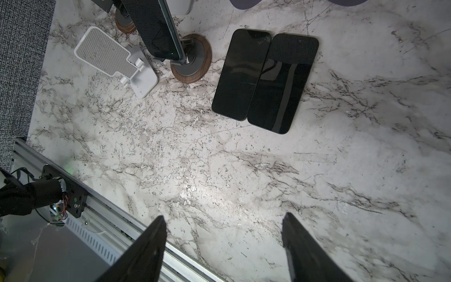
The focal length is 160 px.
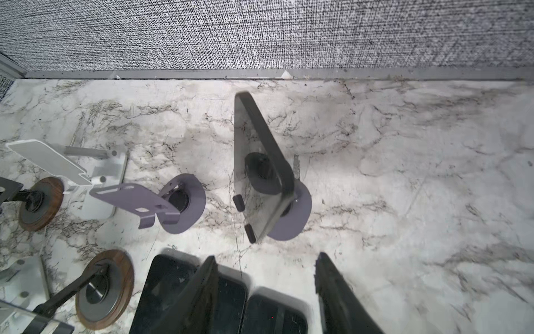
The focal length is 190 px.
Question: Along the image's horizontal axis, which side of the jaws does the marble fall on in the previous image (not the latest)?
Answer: Right.

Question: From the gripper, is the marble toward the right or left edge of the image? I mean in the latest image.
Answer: Right.

